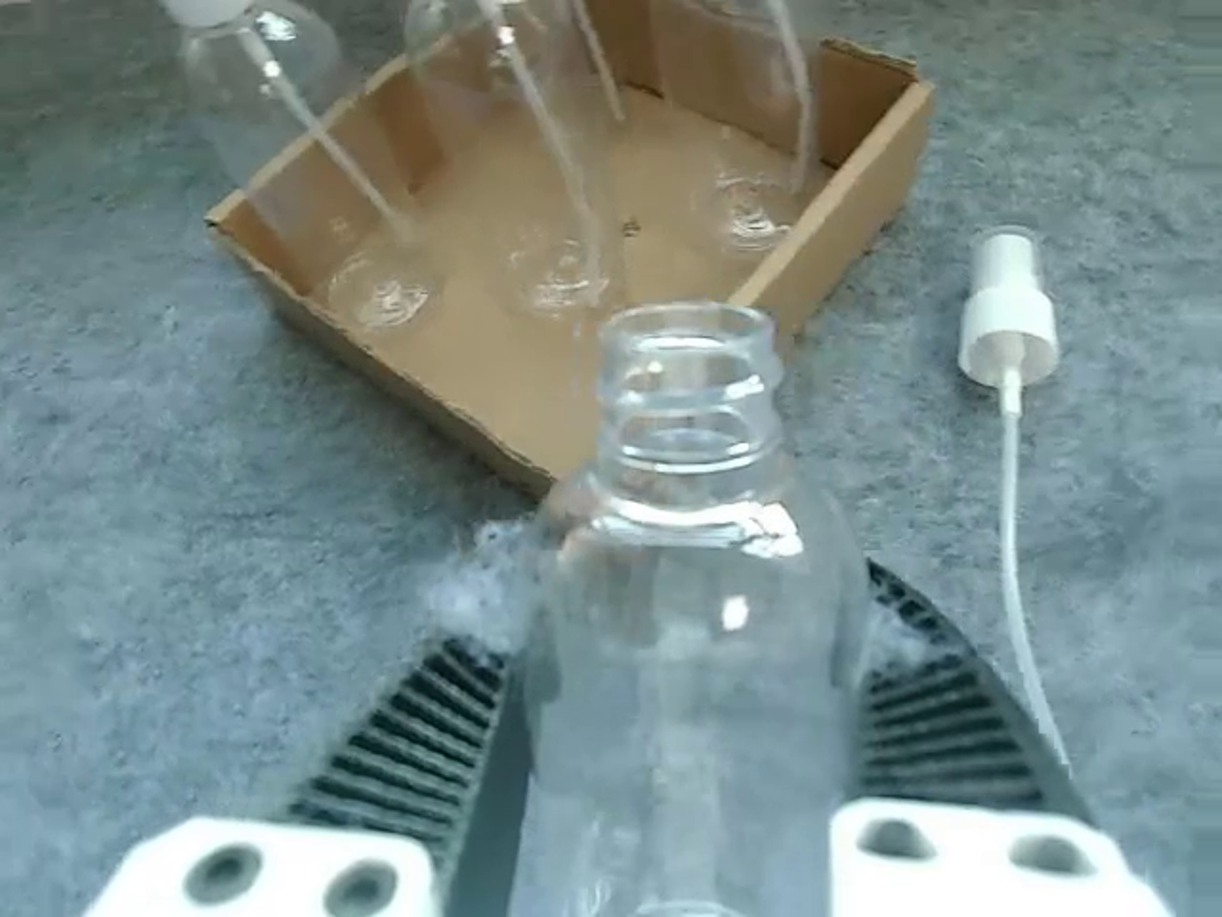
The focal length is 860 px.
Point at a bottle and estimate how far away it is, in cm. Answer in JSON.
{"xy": [273, 86], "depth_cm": 21.2}
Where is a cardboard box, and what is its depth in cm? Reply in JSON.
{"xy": [482, 367], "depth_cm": 26.0}
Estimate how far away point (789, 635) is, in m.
0.099
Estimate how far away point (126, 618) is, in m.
0.236
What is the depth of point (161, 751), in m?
0.215
